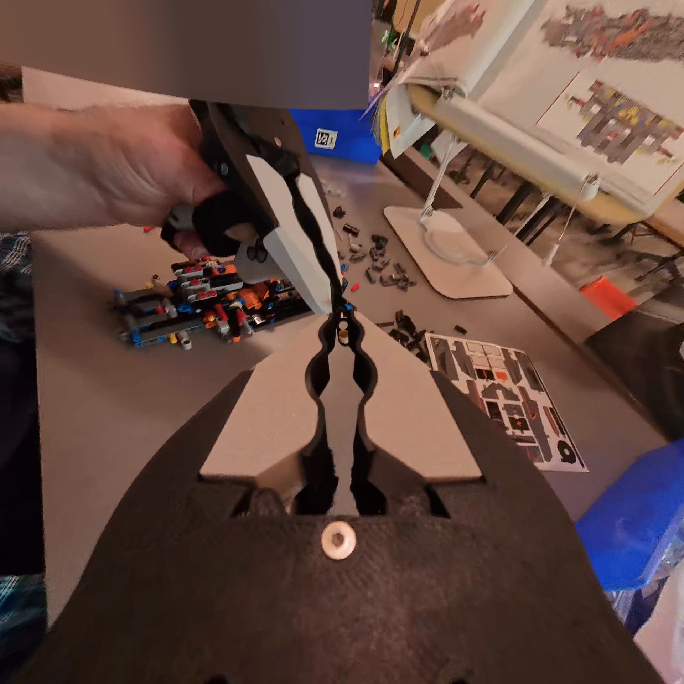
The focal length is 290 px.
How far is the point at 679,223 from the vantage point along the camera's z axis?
3.979 ft

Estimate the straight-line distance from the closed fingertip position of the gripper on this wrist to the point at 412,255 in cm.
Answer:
33.5

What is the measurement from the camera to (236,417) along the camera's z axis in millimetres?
77

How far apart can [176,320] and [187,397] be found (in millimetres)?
74

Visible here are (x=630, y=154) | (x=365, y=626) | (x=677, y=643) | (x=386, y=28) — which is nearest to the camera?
(x=365, y=626)

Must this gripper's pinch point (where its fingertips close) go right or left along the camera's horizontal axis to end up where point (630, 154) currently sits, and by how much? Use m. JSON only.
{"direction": "right", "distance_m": 0.309}

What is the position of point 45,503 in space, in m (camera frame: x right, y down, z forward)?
(-0.175, 0.096, 0.170)

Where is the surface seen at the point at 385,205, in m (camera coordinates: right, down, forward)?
(0.079, -0.250, 0.526)

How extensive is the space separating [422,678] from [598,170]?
451 millimetres

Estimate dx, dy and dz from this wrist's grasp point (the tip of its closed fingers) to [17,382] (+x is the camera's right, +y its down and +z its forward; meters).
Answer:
(-0.221, 0.042, 0.042)

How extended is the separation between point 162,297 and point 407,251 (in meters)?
0.35

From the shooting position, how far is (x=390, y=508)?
78 mm

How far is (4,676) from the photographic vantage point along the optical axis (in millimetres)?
166

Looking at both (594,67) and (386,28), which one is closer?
(594,67)

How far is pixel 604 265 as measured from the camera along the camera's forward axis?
2813mm

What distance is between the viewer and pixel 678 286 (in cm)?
35.1

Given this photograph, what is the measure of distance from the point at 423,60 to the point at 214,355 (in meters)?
0.44

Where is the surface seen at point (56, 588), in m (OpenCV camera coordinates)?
(-0.151, 0.131, 0.152)

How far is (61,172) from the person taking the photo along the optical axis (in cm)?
18.5

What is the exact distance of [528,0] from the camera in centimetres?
32.4

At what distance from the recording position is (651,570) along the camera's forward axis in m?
0.14

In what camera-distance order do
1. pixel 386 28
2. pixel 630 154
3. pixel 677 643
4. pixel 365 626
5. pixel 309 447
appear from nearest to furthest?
pixel 365 626 → pixel 309 447 → pixel 677 643 → pixel 630 154 → pixel 386 28

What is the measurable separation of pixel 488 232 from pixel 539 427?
425 mm

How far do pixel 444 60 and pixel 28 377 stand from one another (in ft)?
1.70

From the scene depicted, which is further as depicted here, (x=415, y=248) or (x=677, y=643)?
(x=415, y=248)

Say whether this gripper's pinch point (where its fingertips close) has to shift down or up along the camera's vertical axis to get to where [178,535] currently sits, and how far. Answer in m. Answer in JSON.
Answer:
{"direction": "down", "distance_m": 0.051}
